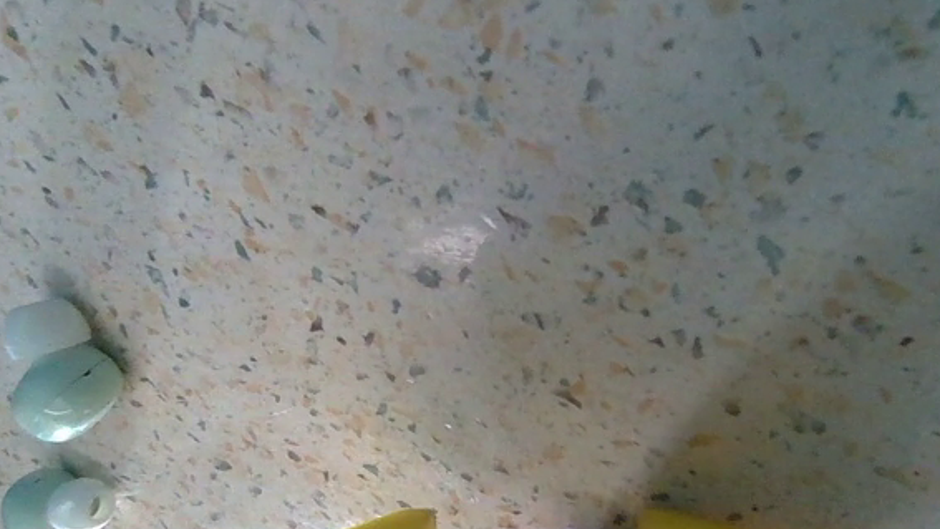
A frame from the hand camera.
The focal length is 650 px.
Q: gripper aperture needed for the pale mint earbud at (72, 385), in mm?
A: 14 mm
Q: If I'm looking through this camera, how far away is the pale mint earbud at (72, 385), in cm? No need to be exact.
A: 11 cm
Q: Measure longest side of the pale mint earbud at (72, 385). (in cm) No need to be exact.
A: 2 cm
